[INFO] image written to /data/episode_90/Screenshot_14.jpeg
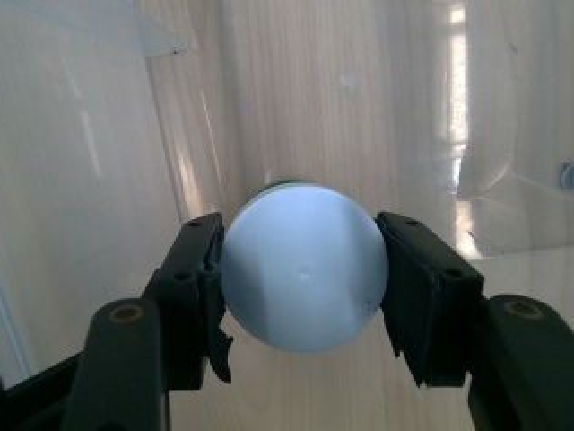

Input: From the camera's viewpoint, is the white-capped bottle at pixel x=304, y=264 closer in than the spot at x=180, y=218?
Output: Yes
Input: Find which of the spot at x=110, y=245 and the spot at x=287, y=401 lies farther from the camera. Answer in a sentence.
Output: Checking the spot at x=110, y=245 against the spot at x=287, y=401, the farther from the camera turns out to be the spot at x=287, y=401.
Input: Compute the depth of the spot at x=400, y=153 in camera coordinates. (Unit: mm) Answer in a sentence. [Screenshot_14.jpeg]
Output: By my estimate, the spot at x=400, y=153 is 141 mm from the camera.
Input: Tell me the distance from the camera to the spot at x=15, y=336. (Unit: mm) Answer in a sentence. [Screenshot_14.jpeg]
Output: Relative to the camera, the spot at x=15, y=336 sits at a depth of 158 mm.
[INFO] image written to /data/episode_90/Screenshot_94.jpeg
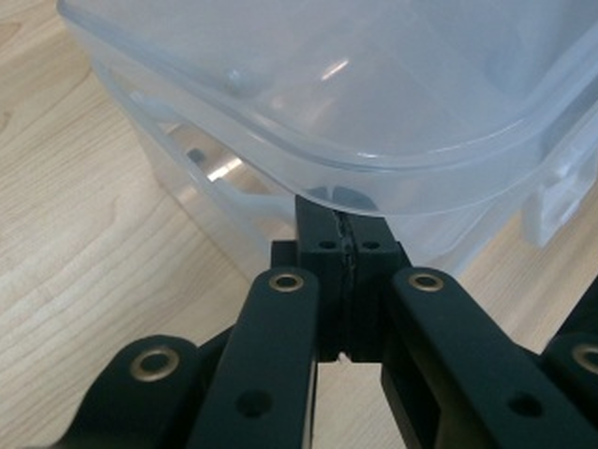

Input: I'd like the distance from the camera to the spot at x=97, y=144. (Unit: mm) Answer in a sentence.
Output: The photo places the spot at x=97, y=144 at a depth of 268 mm.
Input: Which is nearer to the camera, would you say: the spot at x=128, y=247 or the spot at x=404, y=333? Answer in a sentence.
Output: In the depth comparison of the spot at x=128, y=247 and the spot at x=404, y=333, the closer one is the spot at x=404, y=333.
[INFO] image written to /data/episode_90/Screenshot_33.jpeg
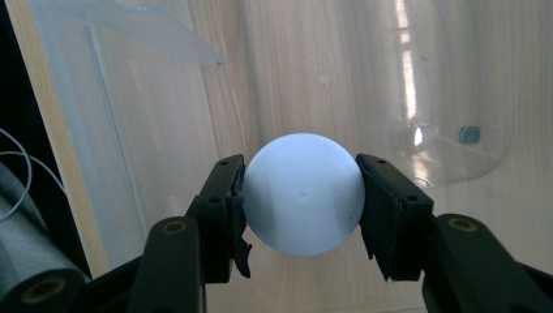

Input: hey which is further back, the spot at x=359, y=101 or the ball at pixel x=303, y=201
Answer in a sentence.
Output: When the spot at x=359, y=101 and the ball at pixel x=303, y=201 are compared by camera distance, the farther is the spot at x=359, y=101.
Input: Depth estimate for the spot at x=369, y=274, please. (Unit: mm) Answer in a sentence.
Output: From where the picture was taken, the spot at x=369, y=274 is about 183 mm away.
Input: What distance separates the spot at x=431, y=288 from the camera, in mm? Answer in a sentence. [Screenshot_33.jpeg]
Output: The range from the camera to the spot at x=431, y=288 is 68 mm.
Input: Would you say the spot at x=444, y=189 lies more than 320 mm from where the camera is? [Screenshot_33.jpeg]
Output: No
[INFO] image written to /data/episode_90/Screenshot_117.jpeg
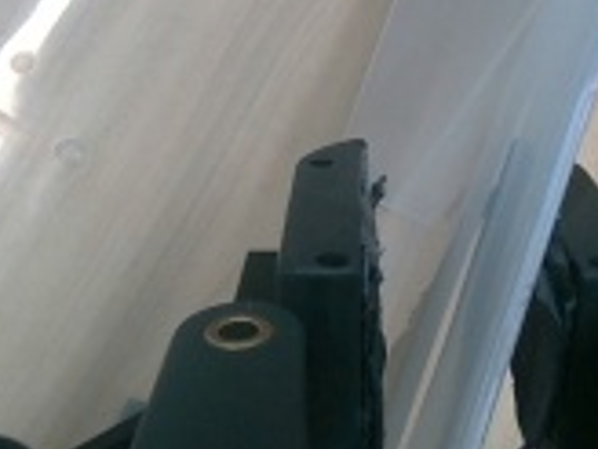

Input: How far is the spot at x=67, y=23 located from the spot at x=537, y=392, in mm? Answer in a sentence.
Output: The vector from the spot at x=67, y=23 to the spot at x=537, y=392 has a length of 140 mm.
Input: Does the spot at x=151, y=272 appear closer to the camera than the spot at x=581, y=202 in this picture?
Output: No
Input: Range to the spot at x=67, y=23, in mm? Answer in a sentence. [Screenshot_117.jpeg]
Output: The spot at x=67, y=23 lies at roughly 182 mm from the camera.
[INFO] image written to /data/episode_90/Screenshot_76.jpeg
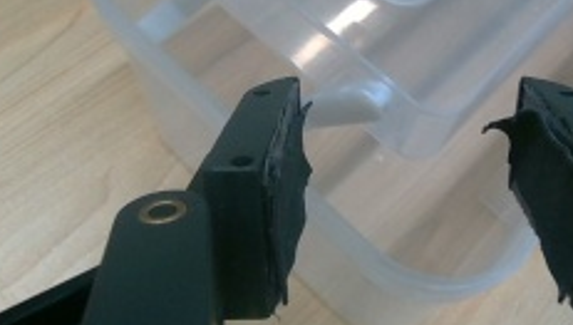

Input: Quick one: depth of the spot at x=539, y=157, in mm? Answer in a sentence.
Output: The spot at x=539, y=157 lies at roughly 92 mm from the camera.
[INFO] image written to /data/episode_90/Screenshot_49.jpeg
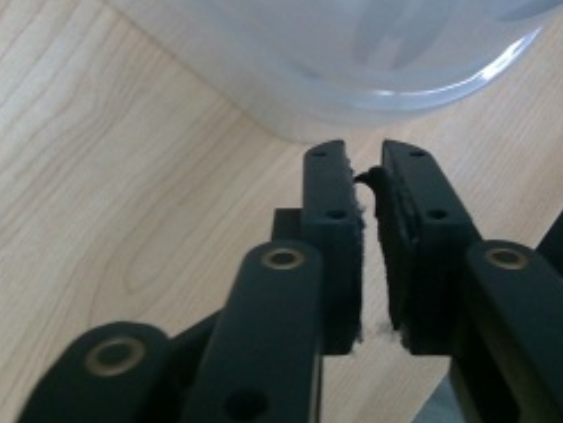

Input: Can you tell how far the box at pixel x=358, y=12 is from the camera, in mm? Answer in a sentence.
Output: The distance between the lens and the box at pixel x=358, y=12 is 201 mm.
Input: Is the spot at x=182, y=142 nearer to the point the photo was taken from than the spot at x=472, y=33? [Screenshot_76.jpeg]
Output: Yes
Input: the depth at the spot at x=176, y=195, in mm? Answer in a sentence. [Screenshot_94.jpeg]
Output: The spot at x=176, y=195 appears at a camera distance of 260 mm.
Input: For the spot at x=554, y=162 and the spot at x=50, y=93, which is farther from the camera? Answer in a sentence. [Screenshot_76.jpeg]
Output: Measured from the camera, the farther of the spot at x=554, y=162 and the spot at x=50, y=93 is the spot at x=50, y=93.
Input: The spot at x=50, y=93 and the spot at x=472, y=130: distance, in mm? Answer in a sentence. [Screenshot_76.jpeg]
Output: The spot at x=50, y=93 and the spot at x=472, y=130 are 227 mm apart.
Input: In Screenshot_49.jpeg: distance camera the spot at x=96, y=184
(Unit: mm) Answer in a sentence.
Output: The spot at x=96, y=184 has a depth from the camera of 197 mm.
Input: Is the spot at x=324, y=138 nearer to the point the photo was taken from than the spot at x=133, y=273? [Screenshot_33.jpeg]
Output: No
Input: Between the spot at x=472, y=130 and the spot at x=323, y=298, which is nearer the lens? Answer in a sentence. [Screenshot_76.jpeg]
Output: Between the spot at x=323, y=298 and the spot at x=472, y=130, the lens is nearest to the spot at x=323, y=298.
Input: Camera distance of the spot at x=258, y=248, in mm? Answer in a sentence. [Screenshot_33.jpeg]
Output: Seen from the camera, the spot at x=258, y=248 lies at a depth of 180 mm.
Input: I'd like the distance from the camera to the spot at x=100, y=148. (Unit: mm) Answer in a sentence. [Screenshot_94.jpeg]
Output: In camera coordinates, the spot at x=100, y=148 has a depth of 267 mm.
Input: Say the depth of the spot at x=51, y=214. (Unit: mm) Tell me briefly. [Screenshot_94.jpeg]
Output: The depth of the spot at x=51, y=214 is 248 mm.
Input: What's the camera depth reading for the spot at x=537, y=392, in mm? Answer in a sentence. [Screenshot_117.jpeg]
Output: The spot at x=537, y=392 lies at roughly 85 mm from the camera.
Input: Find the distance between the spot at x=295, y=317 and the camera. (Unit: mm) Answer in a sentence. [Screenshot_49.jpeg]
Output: The spot at x=295, y=317 appears at a camera distance of 65 mm.
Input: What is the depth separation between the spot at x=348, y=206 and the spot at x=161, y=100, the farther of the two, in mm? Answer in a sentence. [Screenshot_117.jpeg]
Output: Relative to the camera, the spot at x=161, y=100 is deeper than the spot at x=348, y=206 by 84 mm.
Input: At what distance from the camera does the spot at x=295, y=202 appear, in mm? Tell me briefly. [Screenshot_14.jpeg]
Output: The depth at the spot at x=295, y=202 is 91 mm.
